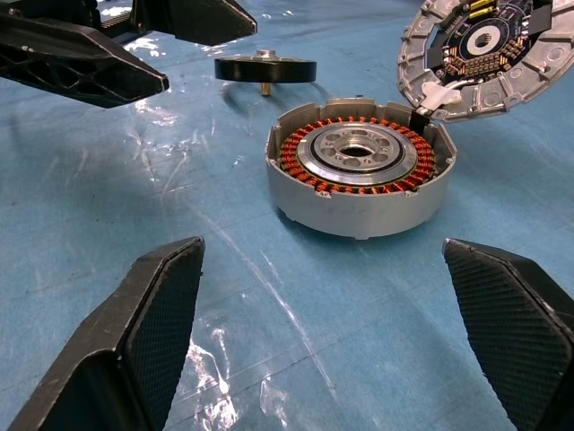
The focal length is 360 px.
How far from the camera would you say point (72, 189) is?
0.209 metres

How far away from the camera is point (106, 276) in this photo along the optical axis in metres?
0.159

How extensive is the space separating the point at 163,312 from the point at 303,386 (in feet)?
0.228

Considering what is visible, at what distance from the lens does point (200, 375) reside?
0.408ft

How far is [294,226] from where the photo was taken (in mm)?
180

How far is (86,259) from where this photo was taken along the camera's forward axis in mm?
167

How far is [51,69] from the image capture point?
0.129 meters

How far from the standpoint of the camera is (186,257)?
8.8 cm

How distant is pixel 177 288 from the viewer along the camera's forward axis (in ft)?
0.264

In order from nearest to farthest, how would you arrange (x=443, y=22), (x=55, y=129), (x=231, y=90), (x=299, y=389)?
(x=299, y=389)
(x=443, y=22)
(x=55, y=129)
(x=231, y=90)

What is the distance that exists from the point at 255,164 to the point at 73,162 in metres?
0.122

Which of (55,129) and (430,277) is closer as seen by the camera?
(430,277)

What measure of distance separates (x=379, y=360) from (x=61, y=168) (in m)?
0.221

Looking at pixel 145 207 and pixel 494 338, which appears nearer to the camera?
pixel 494 338

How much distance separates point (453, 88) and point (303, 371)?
0.512 ft

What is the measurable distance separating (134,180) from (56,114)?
13.8 cm

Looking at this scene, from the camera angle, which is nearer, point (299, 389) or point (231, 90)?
point (299, 389)

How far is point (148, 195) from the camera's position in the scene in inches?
7.95

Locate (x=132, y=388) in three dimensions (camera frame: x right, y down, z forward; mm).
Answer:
(-26, 30, 61)

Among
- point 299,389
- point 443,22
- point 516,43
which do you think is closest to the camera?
point 299,389

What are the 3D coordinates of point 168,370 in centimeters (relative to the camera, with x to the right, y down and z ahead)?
(-2.4, 3.2, 7.4)

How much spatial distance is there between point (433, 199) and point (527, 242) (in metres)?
0.058

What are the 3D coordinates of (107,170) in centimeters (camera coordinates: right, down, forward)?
(-11.1, -2.9, 22.4)
